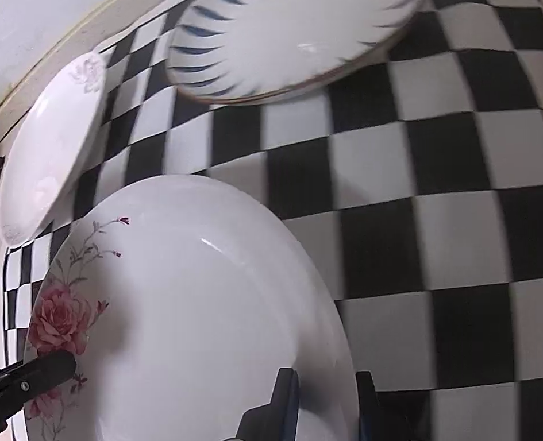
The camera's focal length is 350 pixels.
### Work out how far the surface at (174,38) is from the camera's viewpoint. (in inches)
9.9 in

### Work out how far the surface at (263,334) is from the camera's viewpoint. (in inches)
5.4 in

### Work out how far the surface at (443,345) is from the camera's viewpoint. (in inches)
5.4 in

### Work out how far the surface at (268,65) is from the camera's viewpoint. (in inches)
9.1 in

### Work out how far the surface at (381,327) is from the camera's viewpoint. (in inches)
6.0 in

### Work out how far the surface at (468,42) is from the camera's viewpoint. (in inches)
6.9 in

